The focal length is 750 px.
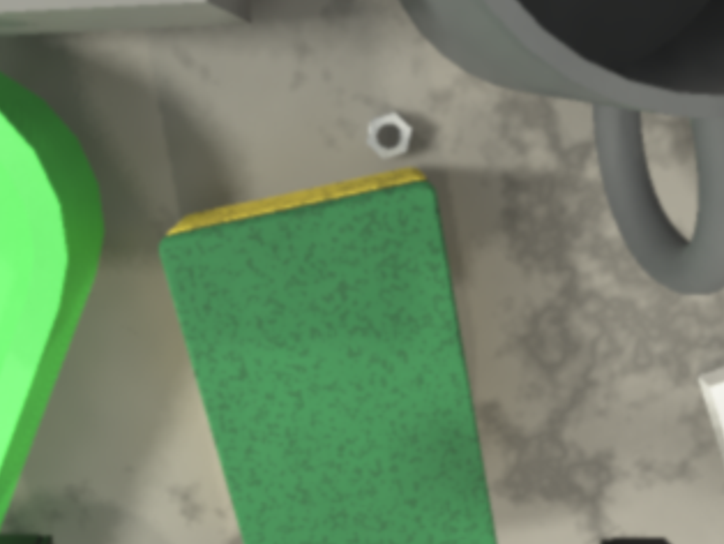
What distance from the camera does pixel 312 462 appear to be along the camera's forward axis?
0.591 ft

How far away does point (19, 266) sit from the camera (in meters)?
0.19

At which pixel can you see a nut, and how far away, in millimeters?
(402,139), 184 millimeters

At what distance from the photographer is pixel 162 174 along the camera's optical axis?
0.19 metres

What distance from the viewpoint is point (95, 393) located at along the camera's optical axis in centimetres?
20.3

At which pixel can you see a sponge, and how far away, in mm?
(335,379), 175 mm

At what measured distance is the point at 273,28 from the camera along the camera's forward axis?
180 millimetres

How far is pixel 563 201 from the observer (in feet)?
0.64

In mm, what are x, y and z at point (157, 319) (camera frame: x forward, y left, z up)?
(198, 55, -13)

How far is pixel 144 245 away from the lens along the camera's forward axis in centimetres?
19.3

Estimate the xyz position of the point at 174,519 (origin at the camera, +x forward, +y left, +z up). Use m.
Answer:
(0.215, 0.056, -0.073)

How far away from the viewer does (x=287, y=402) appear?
176 millimetres
